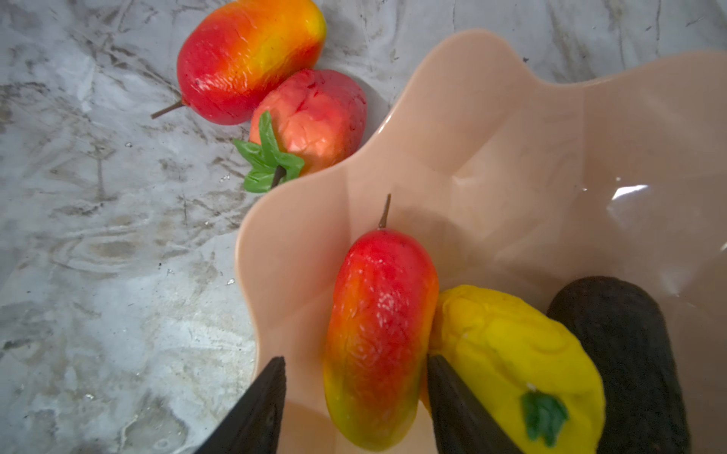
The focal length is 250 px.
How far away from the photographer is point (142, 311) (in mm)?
151

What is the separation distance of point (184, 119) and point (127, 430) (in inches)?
6.88

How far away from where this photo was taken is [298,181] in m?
0.09

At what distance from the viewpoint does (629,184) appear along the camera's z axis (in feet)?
0.40

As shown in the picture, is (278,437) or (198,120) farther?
(198,120)

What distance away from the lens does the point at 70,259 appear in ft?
0.50

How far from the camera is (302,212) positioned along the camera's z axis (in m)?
0.10

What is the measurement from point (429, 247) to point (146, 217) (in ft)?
0.56

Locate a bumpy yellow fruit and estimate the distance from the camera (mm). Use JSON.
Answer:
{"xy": [511, 353], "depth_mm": 88}

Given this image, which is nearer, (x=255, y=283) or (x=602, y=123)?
(x=255, y=283)

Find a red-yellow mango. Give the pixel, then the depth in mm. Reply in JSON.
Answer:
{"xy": [379, 334], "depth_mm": 87}

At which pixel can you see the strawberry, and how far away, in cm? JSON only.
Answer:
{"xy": [315, 117], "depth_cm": 11.2}

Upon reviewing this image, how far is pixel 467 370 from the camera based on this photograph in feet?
0.30

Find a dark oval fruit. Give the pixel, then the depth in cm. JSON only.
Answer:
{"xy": [621, 346], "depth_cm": 10.5}

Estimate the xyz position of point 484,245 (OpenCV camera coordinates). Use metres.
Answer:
(0.072, 0.010, 0.145)

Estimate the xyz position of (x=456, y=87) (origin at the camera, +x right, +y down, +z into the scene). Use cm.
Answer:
(3.9, -5.2, 10.3)

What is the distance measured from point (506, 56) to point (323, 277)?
0.11 metres

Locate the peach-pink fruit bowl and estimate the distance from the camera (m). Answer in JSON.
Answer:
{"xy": [492, 137], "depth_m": 0.119}

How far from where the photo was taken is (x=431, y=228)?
5.45 inches

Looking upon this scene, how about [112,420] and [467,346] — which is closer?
[467,346]

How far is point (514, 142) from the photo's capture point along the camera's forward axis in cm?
12.1

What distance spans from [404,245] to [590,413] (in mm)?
79
